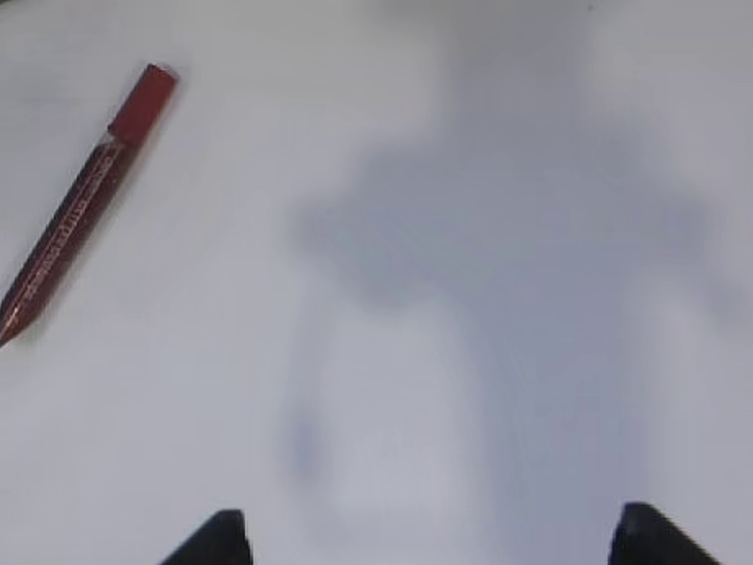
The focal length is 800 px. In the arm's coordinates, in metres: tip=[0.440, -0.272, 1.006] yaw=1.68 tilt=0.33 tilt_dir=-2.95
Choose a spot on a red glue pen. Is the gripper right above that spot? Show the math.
Red glue pen: pixel (84, 200)
Going straight down, the gripper lands at: (432, 370)
Offset right in the picture ≈ -0.139 m
Offset up in the picture ≈ 0.070 m
Picture right, in the arm's axes = (cos(yaw), sin(yaw)) = (cos(1.68), sin(1.68)) = (-0.109, 0.994)
Picture up, in the arm's axes = (-sin(yaw), cos(yaw)) = (-0.994, -0.109)
Move = offset right × picture right + offset up × picture up = -0.139 × (-0.109, 0.994) + 0.070 × (-0.994, -0.109) = (-0.054, -0.146) m
Target = tip + move = (0.440, -0.272) + (-0.054, -0.146) = (0.386, -0.418) m
Length of the move = √((-0.054)² + (-0.146)²) = 0.156 m
Lined up (within 0.02 m)? 0.156 ≥ 0.02, so no
